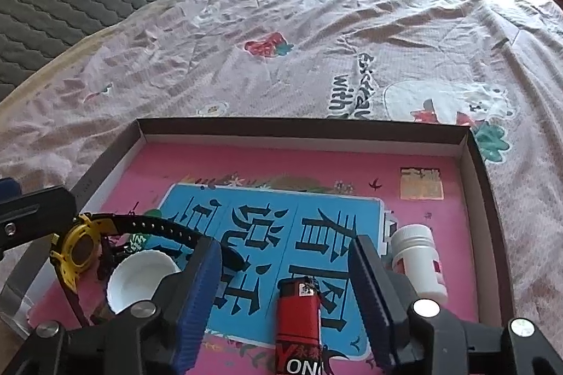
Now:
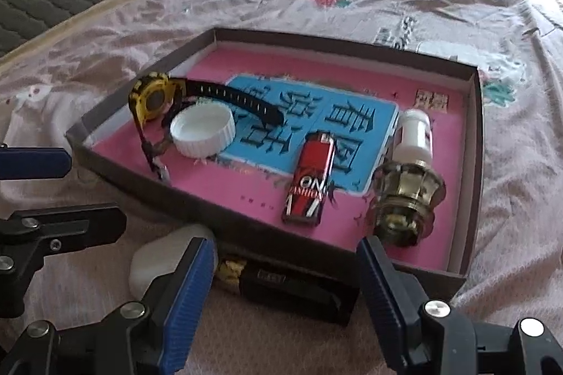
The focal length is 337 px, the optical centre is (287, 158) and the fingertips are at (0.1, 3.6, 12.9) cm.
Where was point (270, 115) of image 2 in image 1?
[225, 255]
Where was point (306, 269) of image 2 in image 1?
out of view
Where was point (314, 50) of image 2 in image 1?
[263, 136]
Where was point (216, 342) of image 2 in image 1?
out of view
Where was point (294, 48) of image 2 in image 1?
[237, 135]
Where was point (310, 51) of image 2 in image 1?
[258, 137]
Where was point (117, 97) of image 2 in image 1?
[40, 247]
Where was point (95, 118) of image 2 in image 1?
[22, 279]
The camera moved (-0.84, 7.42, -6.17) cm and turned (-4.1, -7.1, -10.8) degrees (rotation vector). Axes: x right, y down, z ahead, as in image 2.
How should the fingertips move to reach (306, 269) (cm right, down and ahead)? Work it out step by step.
In image 1: out of view, so can't triangulate
Depth by eye ≈ 17.2 cm
Right of the camera ≈ 1.0 cm
Down from the camera ≈ 5.9 cm
Offset = (right, down, depth) - fingertips = (1.0, 5.9, 17.2) - (0.1, 3.6, 12.9) = (0.9, 2.3, 4.3) cm
Between the fingers? no
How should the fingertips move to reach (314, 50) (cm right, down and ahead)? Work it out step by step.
In image 1: (263, 136)
Lens distortion: too large to triangulate
Depth by eye ≈ 34.0 cm
Right of the camera ≈ 2.8 cm
Down from the camera ≈ -11.3 cm
Offset = (right, down, depth) - fingertips = (2.8, -11.3, 34.0) - (0.1, 3.6, 12.9) = (2.7, -14.9, 21.1) cm
Between the fingers? no
